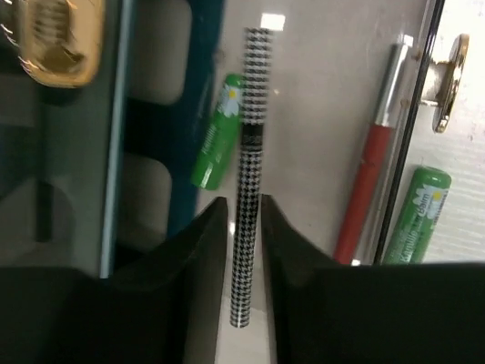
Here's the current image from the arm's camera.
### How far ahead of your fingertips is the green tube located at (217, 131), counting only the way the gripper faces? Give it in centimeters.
5.9

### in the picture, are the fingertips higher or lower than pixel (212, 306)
higher

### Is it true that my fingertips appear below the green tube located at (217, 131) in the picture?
yes

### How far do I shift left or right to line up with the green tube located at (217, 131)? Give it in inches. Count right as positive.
-0.7

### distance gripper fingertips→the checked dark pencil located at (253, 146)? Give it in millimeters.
34

